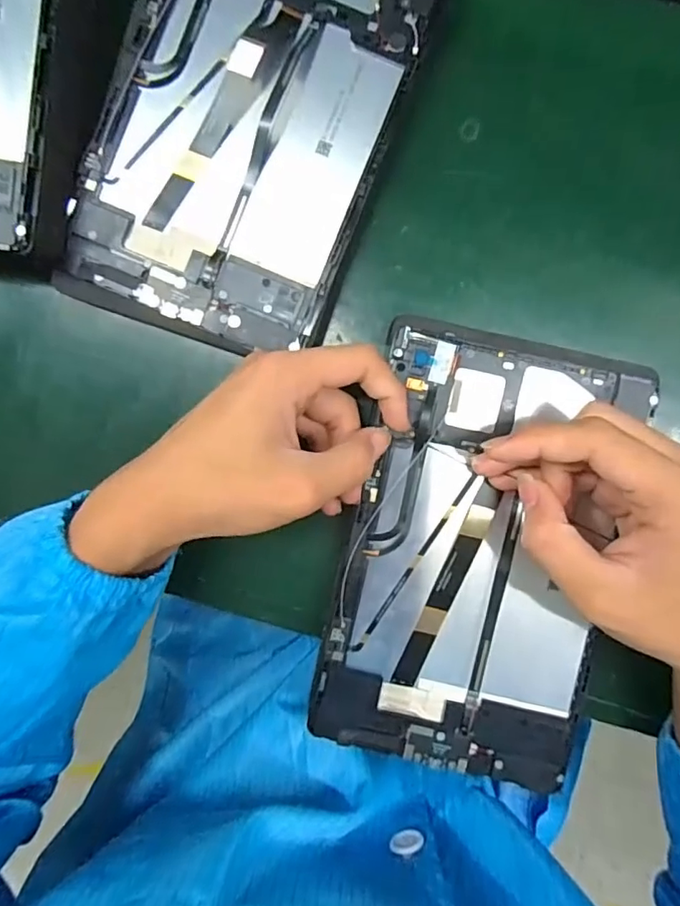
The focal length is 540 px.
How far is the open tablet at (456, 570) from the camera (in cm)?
30.5
